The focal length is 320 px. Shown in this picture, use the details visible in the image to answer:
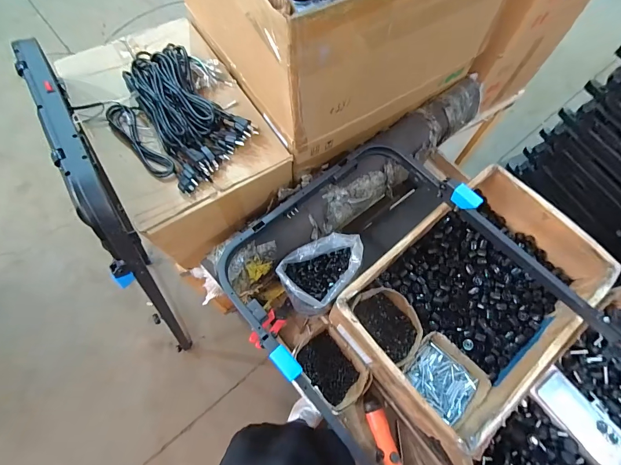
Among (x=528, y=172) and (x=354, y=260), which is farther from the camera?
(x=528, y=172)

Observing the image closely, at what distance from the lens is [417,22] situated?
588mm

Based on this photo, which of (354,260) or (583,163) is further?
(583,163)

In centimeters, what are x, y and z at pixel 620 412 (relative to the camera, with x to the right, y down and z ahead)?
(65.6, 38.1, 68.3)

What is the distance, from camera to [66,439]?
1160 millimetres

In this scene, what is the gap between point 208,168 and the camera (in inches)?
26.29

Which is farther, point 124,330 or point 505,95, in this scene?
point 124,330

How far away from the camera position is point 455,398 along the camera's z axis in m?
0.68

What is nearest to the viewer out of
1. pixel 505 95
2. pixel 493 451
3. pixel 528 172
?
pixel 493 451

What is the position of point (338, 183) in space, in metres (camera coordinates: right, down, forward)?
(0.062, -0.109, 0.731)

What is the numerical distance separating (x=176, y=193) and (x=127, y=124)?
0.21 meters

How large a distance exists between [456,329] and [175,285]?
119.1 centimetres

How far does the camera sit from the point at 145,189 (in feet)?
2.16

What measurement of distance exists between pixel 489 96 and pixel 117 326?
1.63 m

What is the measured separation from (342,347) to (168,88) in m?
0.70

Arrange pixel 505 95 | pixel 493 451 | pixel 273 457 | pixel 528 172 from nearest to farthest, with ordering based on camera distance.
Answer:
pixel 493 451, pixel 273 457, pixel 505 95, pixel 528 172

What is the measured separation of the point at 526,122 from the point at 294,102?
2.08 metres

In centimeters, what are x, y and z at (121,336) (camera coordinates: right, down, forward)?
(-77.2, 42.4, 132.4)

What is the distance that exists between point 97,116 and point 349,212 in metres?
0.59

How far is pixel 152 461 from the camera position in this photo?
1.22m

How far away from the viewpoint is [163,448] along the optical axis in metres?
1.24

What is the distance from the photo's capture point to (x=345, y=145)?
30.35 inches

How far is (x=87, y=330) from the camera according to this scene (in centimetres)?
135.9
